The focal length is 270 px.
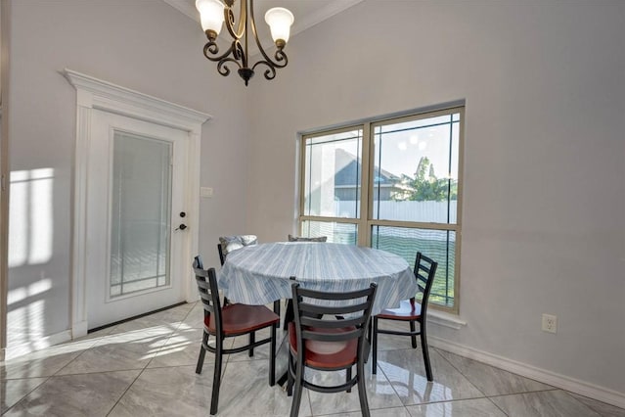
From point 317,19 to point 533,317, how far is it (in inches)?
135

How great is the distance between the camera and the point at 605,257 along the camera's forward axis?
5.49ft

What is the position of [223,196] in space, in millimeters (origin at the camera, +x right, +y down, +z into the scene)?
(-1123, -154, 3417)

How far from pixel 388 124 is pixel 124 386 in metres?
2.89

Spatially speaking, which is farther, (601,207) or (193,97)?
(193,97)

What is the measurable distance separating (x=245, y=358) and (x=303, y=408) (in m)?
0.65

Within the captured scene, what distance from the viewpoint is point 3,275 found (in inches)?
77.5

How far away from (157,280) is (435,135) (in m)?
3.12

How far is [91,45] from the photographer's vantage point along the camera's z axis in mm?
2291

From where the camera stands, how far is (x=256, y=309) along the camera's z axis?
71.7 inches

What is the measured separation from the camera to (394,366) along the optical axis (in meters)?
1.99

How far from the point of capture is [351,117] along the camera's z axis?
9.12ft

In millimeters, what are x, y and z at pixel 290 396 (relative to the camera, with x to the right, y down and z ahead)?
(-137, 1143, 1649)

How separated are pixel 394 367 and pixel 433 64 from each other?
96.0 inches

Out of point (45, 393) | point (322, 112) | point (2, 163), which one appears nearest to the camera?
point (45, 393)

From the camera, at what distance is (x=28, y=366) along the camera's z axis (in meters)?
1.86

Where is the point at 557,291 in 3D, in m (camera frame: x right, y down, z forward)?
(1.64, 0.55, 1.82)

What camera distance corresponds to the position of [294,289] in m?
1.24

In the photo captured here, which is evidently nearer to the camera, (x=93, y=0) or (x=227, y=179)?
(x=93, y=0)

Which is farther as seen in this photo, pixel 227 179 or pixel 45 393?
pixel 227 179

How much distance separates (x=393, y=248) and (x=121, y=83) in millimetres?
2966

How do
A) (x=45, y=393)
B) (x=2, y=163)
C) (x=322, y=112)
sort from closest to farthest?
(x=45, y=393)
(x=2, y=163)
(x=322, y=112)

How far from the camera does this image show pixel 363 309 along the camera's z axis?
1.26 m
